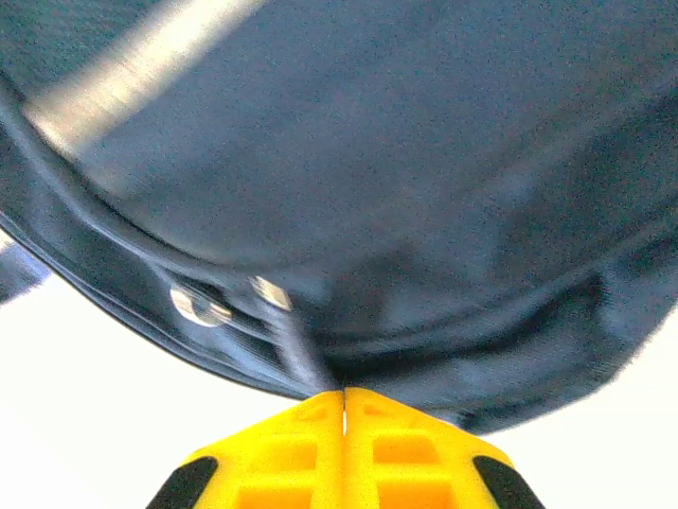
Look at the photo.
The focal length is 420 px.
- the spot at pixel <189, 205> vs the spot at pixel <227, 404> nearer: the spot at pixel <189, 205>
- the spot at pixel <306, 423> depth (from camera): 0.07 meters
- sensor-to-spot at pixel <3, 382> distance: 0.20 meters
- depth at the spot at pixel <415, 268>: 0.12 meters
